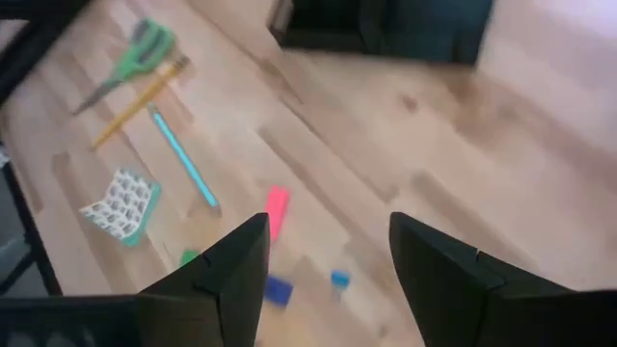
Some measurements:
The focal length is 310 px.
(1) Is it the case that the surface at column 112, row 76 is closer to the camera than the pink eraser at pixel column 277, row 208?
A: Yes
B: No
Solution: B
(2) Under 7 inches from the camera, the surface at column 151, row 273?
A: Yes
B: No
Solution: B
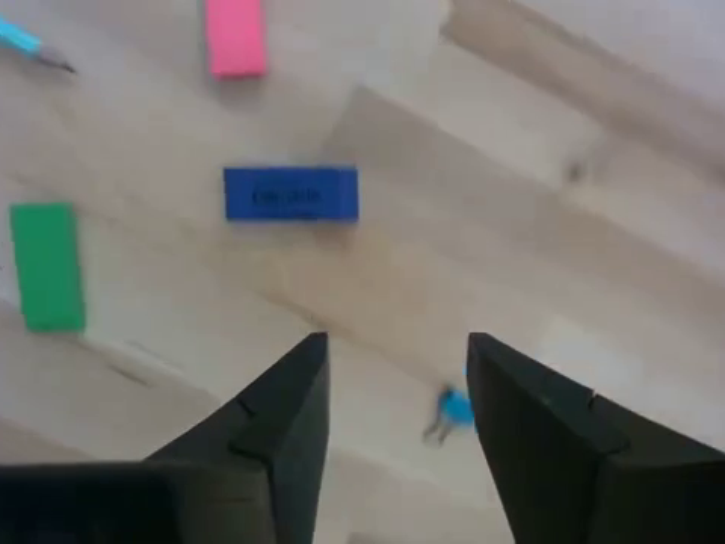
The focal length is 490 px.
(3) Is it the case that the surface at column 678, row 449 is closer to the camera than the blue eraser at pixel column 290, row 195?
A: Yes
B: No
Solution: A
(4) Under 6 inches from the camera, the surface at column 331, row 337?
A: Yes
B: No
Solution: B
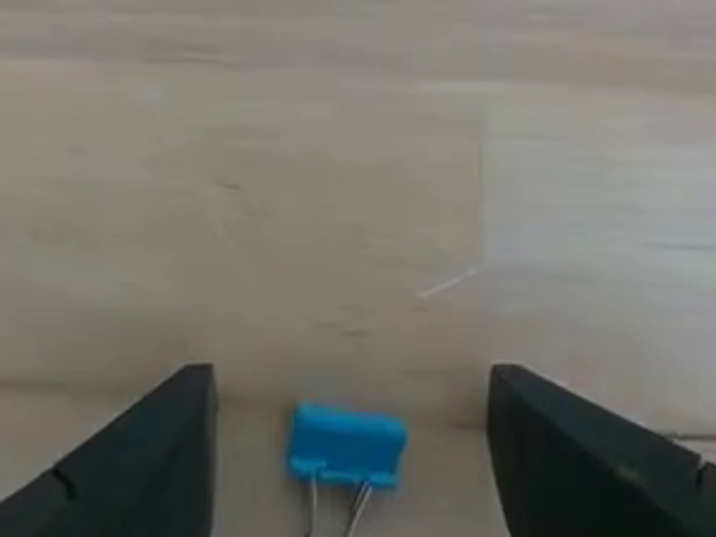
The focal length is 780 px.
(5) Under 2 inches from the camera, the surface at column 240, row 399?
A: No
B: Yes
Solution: A
